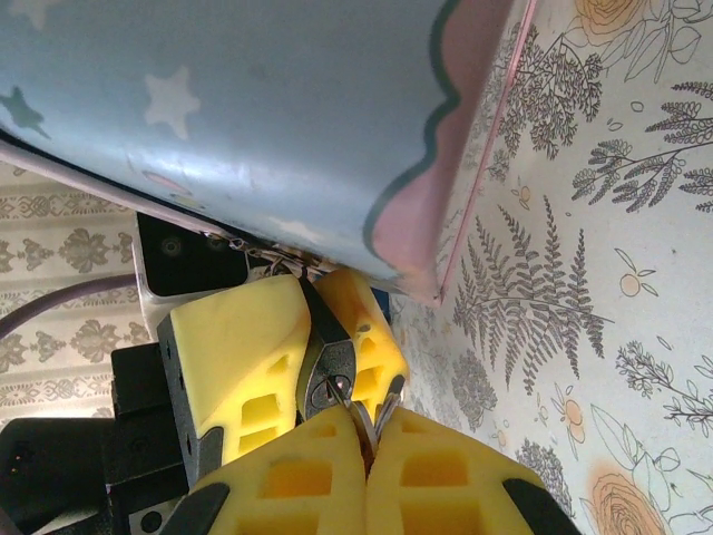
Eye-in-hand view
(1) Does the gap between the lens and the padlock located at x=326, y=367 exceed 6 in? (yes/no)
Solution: No
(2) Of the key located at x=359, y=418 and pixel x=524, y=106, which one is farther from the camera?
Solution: pixel x=524, y=106
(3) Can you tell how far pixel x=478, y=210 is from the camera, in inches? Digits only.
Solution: 10
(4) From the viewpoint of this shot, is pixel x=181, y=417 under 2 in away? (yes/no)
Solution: No
